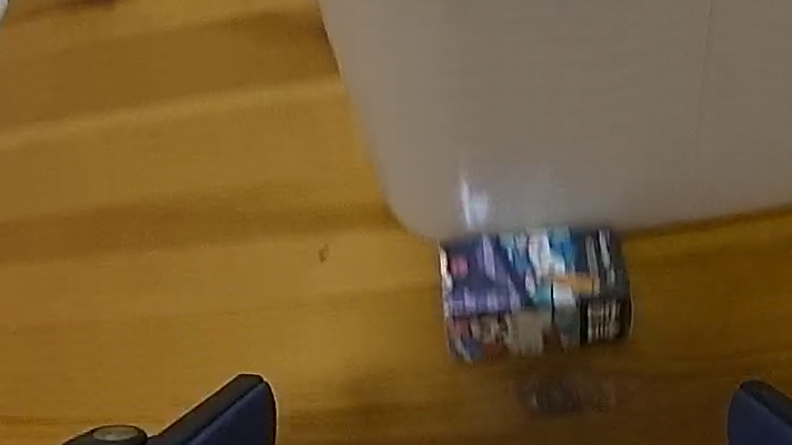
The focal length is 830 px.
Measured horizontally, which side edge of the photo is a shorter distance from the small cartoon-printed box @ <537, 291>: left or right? right
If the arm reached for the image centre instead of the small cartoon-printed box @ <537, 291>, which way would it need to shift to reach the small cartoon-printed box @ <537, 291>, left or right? right
